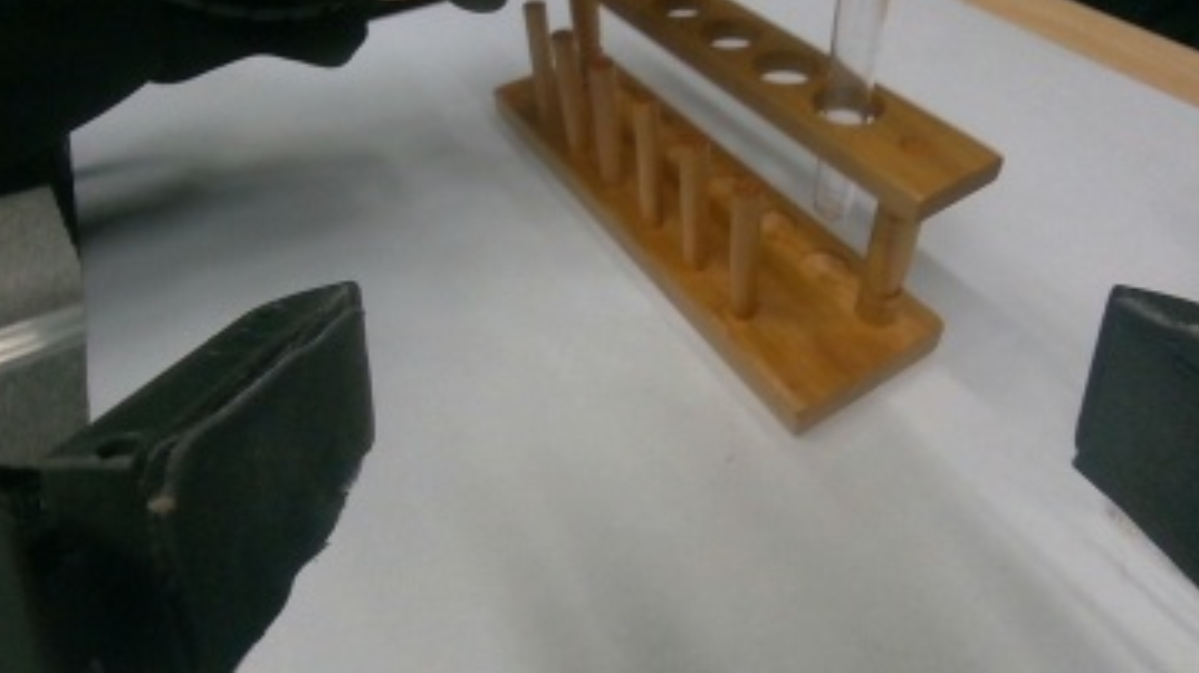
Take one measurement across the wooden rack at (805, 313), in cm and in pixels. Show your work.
Physical size ≈ 10.1 cm
Edges: (664, 289), (806, 46)
Size in the image = sqrt((806 - 664)^2 + (289 - 46)^2) = 281 px
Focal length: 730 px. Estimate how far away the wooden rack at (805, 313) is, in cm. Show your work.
Distance = focal length * physical size / size in the image = 730 * 10.1 / 281 = 26.2 cm
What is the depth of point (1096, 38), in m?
0.463
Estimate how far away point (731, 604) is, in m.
0.205
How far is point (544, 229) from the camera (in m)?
0.321
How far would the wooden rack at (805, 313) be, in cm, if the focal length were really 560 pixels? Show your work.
Distance = focal length * physical size / size in the image = 560 * 10.1 / 281 = 20.1 cm
